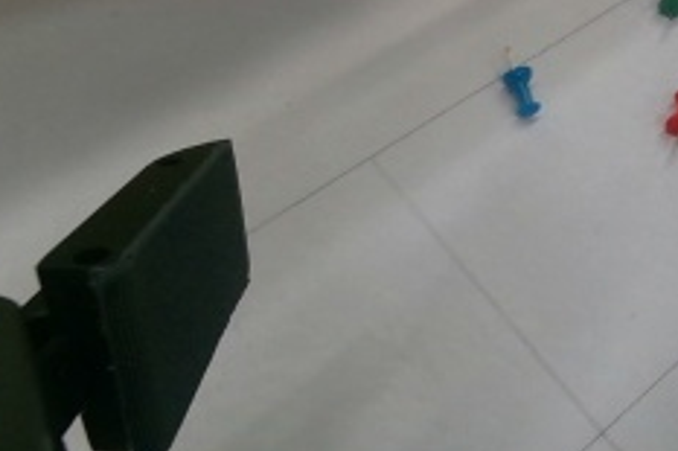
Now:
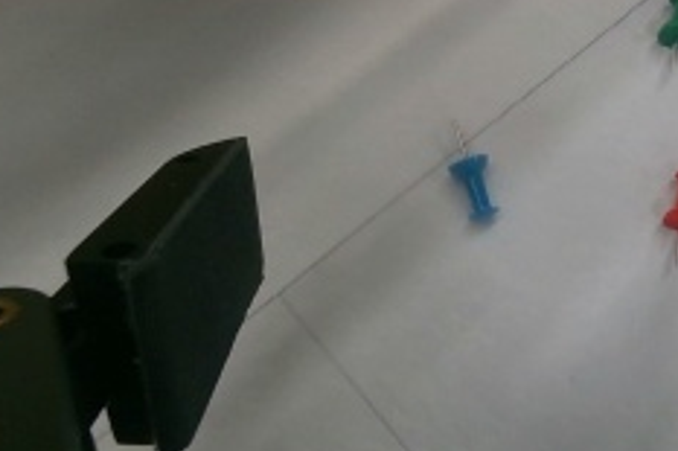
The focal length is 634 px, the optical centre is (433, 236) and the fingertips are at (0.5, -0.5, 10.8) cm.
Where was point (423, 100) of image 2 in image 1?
[482, 37]
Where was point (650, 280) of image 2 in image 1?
[656, 168]
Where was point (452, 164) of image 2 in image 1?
[505, 75]
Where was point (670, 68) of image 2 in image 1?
[668, 30]
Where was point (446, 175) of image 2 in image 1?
[500, 87]
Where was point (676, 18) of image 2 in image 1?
out of view
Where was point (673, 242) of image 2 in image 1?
[673, 145]
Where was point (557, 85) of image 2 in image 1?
[582, 36]
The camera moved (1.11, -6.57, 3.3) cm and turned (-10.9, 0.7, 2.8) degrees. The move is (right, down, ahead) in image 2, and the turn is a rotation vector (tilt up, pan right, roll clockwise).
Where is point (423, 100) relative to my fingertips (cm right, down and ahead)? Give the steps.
Same point in image 1: (482, 37)
Lens distortion: small
With the camera's turn undone = (482, 37) rotated by (10.9, -0.7, -2.8) degrees = (464, -108)
Disparity in y = -108 - 100 = -208 px
Pixels from centre = -108 - 236 = -344 px
Depth = (focal length * move down - pixels from centre * move ahead) / disparity = (634 * (-6.57) - (-344) * 3.3) / (-208) = (-4165.38 - (-1135.2)) / (-208) = -3030.18 / (-208) = 14.6 cm
Right of the camera = (x - centre x) * depth / focal length = (423 - 433) * 14.6 / 634 = -0.2 cm
Down from the camera = (y - centre y) * depth / focal length = (100 - 236) * 14.6 / 634 = -3.1 cm
Offset = (right, down, depth) - fingertips = (-0.2, -3.1, 14.6) - (0.5, -0.5, 10.8) = (-0.7, -2.6, 3.8) cm
Would closing now pinch that exact spot? no
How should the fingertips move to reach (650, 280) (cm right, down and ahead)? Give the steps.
Same point in image 1: (656, 168)
Lens distortion: small
With the camera's turn undone = (656, 168) rotated by (10.9, -0.7, -2.8) degrees = (650, 31)
Disparity in y = 31 - 280 = -249 px
Pixels from centre = 31 - 236 = -205 px
Depth = (focal length * move down - pixels from centre * move ahead) / disparity = (634 * (-6.57) - (-205) * 3.3) / (-249) = (-4165.38 - (-676.5)) / (-249) = -3488.88 / (-249) = 14.0 cm
Right of the camera = (x - centre x) * depth / focal length = (650 - 433) * 14.0 / 634 = 4.8 cm
Down from the camera = (y - centre y) * depth / focal length = (280 - 236) * 14.0 / 634 = 1.0 cm
Offset = (right, down, depth) - fingertips = (4.8, 1.0, 14.0) - (0.5, -0.5, 10.8) = (4.3, 1.5, 3.2) cm
Would closing now pinch that exact spot? no
